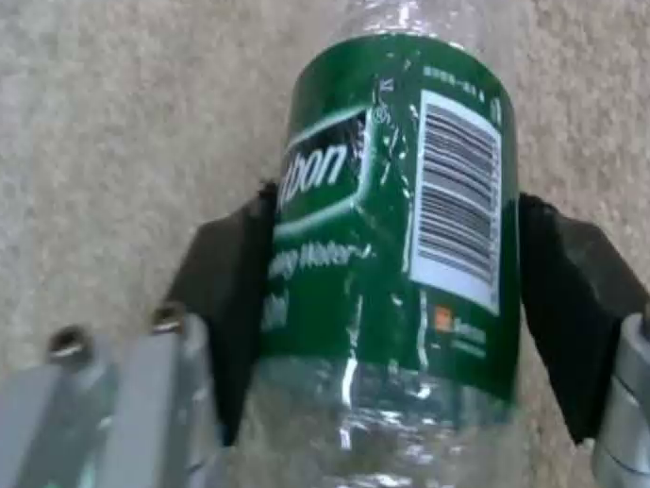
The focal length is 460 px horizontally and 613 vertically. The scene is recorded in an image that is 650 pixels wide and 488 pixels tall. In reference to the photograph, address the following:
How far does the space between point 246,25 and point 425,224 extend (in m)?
0.098

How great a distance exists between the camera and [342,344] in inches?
3.68

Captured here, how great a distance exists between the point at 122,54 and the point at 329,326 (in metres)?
0.114

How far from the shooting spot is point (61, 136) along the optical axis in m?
0.155

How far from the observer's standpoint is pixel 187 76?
0.520 ft

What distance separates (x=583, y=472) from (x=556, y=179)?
0.071 m

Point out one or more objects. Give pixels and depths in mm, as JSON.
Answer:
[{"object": "bottle", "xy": [398, 258], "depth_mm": 96}]

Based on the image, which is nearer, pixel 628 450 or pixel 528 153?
pixel 628 450

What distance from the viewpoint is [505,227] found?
108 mm

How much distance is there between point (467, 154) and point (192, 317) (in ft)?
0.213

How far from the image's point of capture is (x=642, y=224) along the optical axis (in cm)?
15.1

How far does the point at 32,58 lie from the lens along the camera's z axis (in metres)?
0.161

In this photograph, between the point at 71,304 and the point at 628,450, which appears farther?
the point at 71,304

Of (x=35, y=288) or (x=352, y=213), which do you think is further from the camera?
(x=35, y=288)

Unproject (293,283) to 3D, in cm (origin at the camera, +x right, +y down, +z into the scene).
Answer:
(-0.7, 0.7, 10.4)

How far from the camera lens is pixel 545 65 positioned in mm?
161

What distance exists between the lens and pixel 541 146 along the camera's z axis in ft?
0.511

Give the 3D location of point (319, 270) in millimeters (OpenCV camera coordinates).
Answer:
(-1, 4, 101)
